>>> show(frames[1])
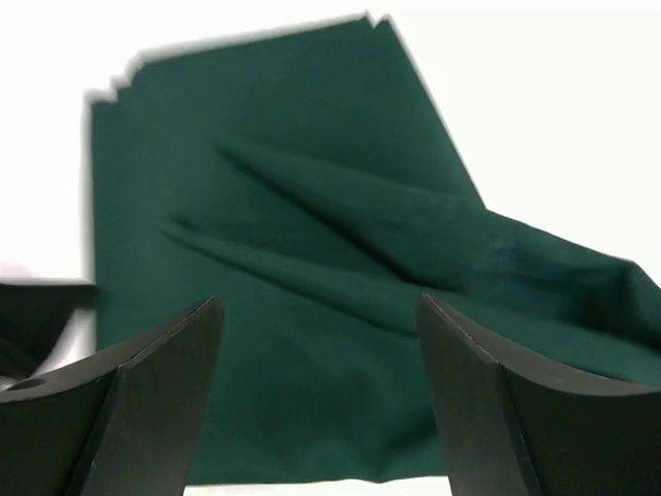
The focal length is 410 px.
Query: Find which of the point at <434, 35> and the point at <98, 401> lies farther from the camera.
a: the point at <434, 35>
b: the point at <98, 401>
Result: a
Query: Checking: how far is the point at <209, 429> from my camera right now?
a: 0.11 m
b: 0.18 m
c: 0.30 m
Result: c
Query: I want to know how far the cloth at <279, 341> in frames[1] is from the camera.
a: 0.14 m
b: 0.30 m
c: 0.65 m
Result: b
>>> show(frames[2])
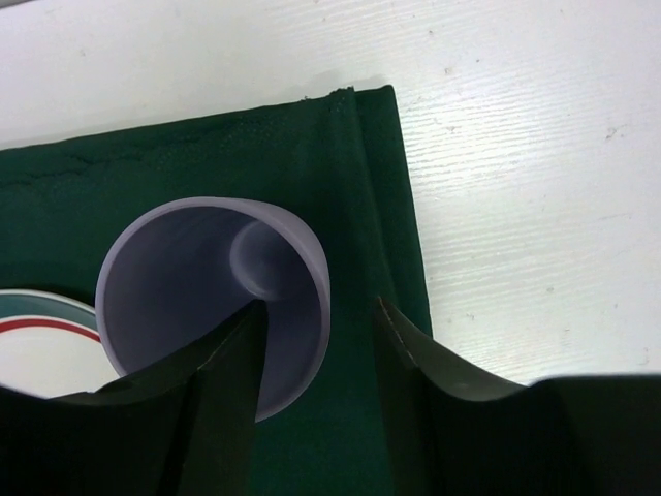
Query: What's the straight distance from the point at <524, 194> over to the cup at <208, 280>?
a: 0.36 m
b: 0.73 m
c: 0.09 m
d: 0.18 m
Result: d
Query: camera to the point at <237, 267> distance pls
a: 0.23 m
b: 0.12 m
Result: a
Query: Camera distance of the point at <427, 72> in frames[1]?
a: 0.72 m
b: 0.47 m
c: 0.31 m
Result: c
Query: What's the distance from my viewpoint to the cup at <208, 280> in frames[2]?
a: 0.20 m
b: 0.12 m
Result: a
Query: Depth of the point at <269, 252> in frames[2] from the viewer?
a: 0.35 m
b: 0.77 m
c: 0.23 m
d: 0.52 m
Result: c
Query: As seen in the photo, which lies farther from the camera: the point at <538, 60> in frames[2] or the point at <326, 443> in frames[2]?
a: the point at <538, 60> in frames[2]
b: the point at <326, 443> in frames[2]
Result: b
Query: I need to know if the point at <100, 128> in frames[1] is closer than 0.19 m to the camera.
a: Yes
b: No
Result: b
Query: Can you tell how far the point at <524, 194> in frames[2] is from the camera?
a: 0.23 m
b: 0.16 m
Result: a
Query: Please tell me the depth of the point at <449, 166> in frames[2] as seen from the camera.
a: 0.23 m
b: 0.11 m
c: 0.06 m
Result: a
